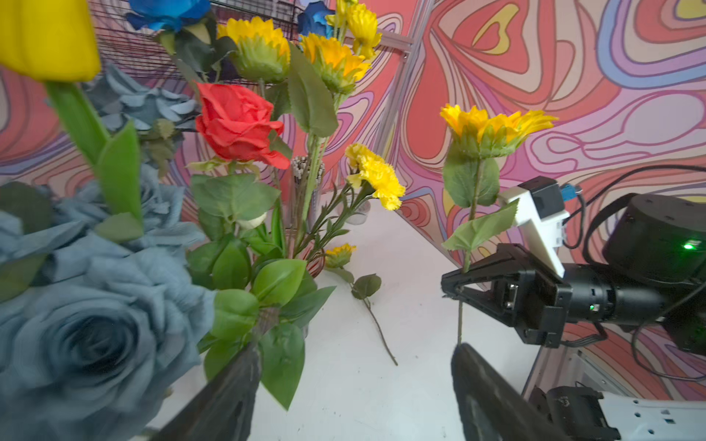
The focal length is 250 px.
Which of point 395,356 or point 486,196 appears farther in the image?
point 395,356

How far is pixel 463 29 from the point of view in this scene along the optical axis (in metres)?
0.646

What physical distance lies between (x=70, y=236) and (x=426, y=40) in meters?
0.850

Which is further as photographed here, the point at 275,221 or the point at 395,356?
the point at 395,356

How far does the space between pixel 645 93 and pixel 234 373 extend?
2.403ft

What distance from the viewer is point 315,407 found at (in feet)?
1.335

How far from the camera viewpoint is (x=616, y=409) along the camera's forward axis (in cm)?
36.3

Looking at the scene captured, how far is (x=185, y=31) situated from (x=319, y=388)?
492 millimetres

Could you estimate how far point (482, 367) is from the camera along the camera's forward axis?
7.7 cm

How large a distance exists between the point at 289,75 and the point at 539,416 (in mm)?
317

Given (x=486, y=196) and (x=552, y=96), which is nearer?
(x=486, y=196)

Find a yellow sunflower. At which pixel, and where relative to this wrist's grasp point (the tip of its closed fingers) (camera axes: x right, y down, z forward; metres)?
(497, 122), offset (0.120, -0.125, 0.112)

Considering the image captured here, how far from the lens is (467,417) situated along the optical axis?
83 millimetres

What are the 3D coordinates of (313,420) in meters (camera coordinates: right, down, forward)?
(-0.065, 0.306, 0.394)

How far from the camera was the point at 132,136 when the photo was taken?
129 mm

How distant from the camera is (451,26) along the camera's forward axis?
26.18 inches

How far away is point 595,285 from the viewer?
0.795 feet

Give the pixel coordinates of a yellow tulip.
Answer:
(46,33)

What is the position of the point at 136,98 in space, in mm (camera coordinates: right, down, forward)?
(-152, -78, 172)

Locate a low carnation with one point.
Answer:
(377,171)
